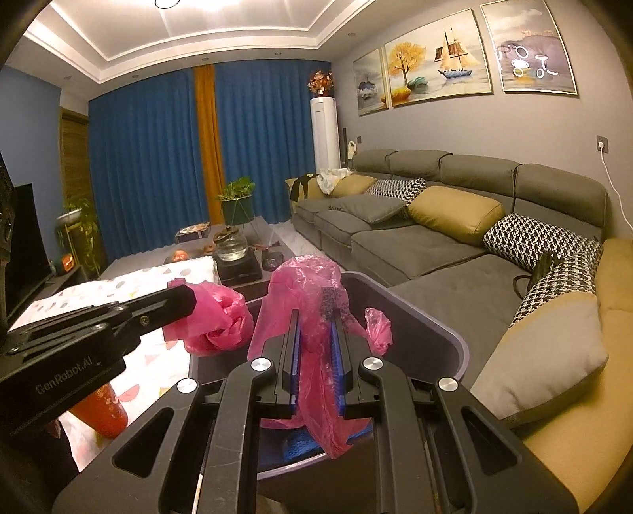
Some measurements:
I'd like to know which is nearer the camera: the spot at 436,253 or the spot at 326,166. The spot at 436,253
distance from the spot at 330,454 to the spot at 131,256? 3.67 m
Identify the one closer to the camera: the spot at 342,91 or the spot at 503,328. The spot at 503,328
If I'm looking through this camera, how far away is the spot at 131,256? 2.72 m
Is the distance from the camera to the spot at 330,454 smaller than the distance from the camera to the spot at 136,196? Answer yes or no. Yes
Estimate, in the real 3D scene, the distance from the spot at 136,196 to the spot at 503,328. 3.68 m
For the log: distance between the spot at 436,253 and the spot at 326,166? 2.35 m
